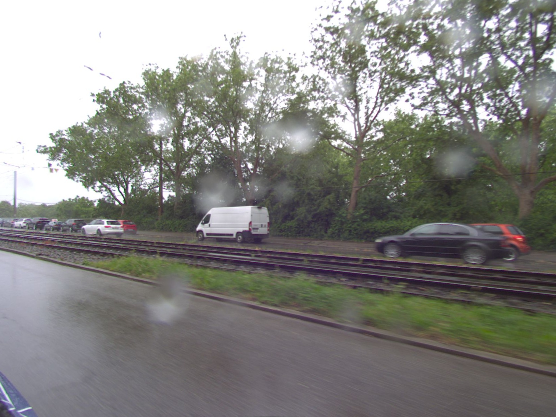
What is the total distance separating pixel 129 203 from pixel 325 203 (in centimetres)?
3268

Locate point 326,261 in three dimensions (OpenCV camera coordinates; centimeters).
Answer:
(145, 154, 1045)

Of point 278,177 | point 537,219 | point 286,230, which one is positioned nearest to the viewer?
point 537,219

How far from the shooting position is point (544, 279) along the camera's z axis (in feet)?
27.5

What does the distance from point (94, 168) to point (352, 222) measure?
1325 inches

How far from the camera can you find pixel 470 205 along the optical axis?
2151cm

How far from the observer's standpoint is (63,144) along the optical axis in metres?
43.3

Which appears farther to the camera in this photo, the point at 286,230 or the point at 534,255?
the point at 286,230

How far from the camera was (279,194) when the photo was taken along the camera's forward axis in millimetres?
29962

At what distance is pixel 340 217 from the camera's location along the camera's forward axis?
25.4 meters

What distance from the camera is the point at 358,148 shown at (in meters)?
26.9

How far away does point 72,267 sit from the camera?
982 centimetres

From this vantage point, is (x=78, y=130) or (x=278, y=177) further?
(x=78, y=130)

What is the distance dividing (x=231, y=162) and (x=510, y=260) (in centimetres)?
2598

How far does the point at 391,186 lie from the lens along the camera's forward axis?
2435 cm

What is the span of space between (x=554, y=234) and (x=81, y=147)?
45.4 meters

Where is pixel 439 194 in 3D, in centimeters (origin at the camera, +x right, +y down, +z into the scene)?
(1078, -89, 2343)

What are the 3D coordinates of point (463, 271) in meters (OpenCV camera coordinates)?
(5.03, 1.65, 9.54)

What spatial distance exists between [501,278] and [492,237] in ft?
14.8

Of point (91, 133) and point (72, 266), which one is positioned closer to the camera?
point (72, 266)

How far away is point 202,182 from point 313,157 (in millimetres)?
14349

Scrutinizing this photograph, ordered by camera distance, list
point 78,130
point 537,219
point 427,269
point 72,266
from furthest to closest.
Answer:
point 78,130
point 537,219
point 72,266
point 427,269

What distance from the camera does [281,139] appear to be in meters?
40.3
